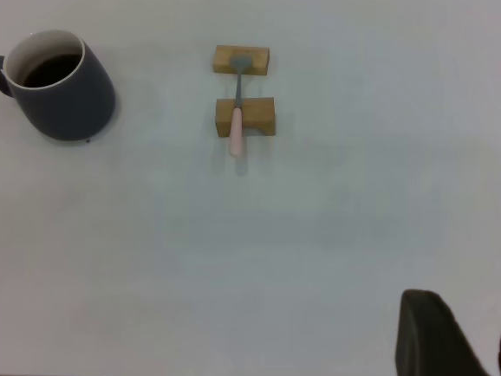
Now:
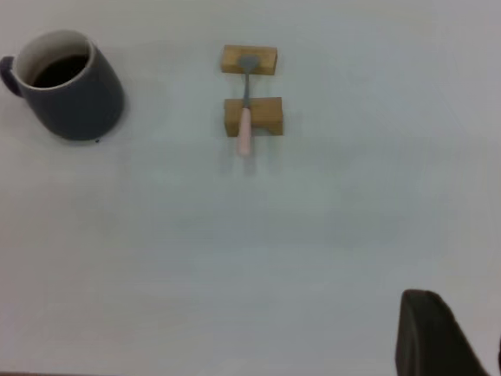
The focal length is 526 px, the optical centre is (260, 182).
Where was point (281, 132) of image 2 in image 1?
[273, 133]
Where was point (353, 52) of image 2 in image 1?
[345, 52]
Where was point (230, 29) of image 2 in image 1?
[223, 30]
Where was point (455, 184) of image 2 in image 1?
[447, 185]
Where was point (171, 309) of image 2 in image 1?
[161, 310]
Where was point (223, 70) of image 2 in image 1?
[215, 70]
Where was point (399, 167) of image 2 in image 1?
[391, 167]
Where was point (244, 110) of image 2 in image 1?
[236, 110]
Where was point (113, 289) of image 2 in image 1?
[103, 290]
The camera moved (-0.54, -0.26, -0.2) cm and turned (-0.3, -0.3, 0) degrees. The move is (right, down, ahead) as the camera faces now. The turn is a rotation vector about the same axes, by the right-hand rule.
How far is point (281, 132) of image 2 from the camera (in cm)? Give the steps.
Match in image 1: (273, 133)
Lens distortion: small
With the camera's turn undone = (273, 133) rotated by (0.3, 0.3, 0) degrees = (276, 130)
Disparity in x = 276 − 281 = -5 px, too small to triangulate
Depth by eye ≈ 55.0 cm
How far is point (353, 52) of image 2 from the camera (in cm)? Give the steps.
Match in image 1: (345, 52)
Lens distortion: small
With the camera's turn undone = (345, 52) rotated by (0.3, 0.3, 0) degrees = (348, 49)
Disparity in x = 348 − 353 = -5 px, too small to triangulate
Depth by eye ≈ 59.8 cm
